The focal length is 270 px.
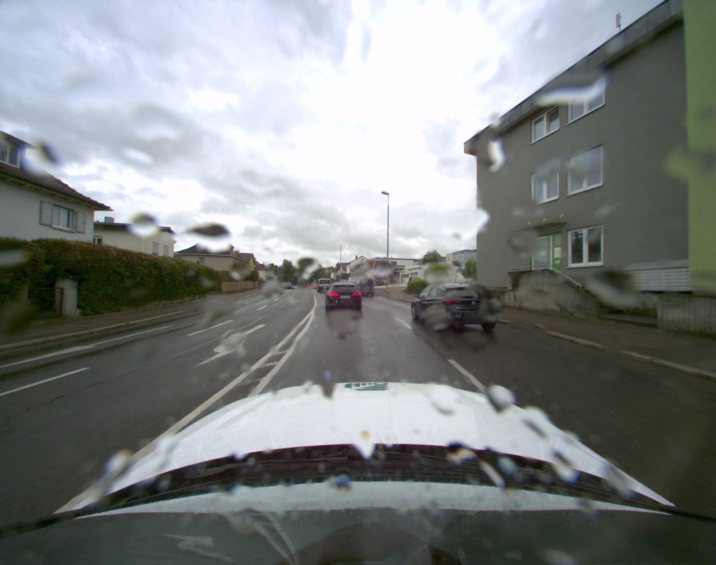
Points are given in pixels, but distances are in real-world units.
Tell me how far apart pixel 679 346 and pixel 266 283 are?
5703 cm

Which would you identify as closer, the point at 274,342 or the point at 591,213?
the point at 274,342

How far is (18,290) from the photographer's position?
8362 millimetres

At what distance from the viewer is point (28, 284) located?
875 cm

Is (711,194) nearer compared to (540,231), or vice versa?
(711,194)

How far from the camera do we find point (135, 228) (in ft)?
97.0

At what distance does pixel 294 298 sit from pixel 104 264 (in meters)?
13.1

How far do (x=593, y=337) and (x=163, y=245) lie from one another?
135 ft

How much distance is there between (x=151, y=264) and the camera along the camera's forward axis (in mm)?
13574

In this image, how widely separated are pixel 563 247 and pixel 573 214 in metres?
1.46

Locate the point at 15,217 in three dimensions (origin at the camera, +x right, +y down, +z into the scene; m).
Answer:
(-17.42, -3.16, 13.44)

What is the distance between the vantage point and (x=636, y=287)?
9363 mm

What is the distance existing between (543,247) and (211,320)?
15539mm

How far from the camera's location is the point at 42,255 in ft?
29.2

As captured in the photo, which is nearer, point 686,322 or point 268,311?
point 686,322

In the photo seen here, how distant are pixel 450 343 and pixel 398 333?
4.74 ft

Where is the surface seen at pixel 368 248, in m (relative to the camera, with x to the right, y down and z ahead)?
(0.58, -3.26, 27.30)

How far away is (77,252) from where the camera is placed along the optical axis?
10019mm

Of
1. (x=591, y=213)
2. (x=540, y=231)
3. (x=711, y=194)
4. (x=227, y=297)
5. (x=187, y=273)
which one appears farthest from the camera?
(x=227, y=297)

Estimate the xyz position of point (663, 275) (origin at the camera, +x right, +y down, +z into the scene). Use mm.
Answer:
(9619, -177, 8576)

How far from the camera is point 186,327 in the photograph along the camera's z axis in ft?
29.3

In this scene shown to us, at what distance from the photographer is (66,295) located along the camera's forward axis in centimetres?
1006

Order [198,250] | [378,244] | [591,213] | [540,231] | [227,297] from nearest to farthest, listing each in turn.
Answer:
[591,213] < [540,231] < [227,297] < [378,244] < [198,250]
